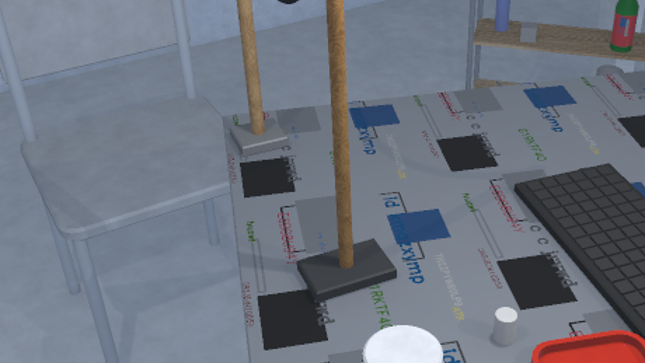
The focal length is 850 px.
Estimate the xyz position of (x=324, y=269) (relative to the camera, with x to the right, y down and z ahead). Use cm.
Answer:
(0.3, 9.1, 87.9)

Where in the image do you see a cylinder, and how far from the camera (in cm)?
(505, 325), 78.2 cm

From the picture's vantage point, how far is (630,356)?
76.9cm

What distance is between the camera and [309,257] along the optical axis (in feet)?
2.945

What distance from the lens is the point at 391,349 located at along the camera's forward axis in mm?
670

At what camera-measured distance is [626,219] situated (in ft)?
3.013

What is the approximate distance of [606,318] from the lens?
0.816 m

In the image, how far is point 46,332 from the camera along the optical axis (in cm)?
213.0

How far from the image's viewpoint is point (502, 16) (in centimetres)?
213.6

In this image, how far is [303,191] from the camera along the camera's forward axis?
1025 millimetres
